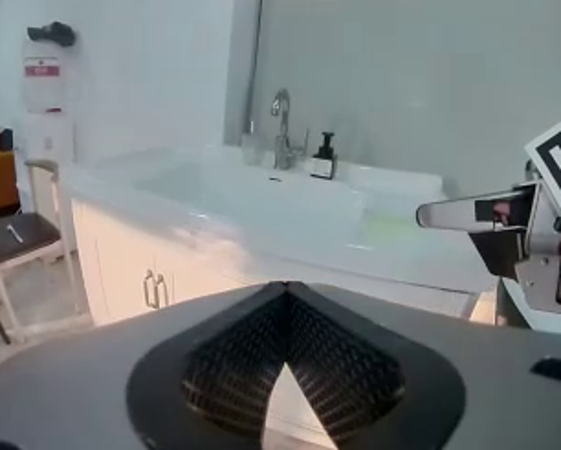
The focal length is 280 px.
What is the depth value of the point at column 512, row 46?
A) 66 cm
B) 21 cm
C) 45 cm
D) 31 cm
Answer: A
Say which is more distant from the camera: the point at column 404, row 68 or the point at column 149, row 125.
A) the point at column 149, row 125
B) the point at column 404, row 68
Answer: A
Say the depth of the point at column 154, row 158.
A) 90 cm
B) 163 cm
Answer: A
Say the depth of the point at column 495, row 52.
A) 69 cm
B) 146 cm
Answer: A
How far is the point at column 404, row 68 away from the point at column 495, row 52?
A) 19 cm
B) 64 cm
C) 10 cm
D) 35 cm
Answer: D
what depth is the point at column 277, row 274 at
A) 55 cm
B) 98 cm
Answer: A
Report the depth value at the point at column 376, row 8.
A) 77 cm
B) 143 cm
Answer: A
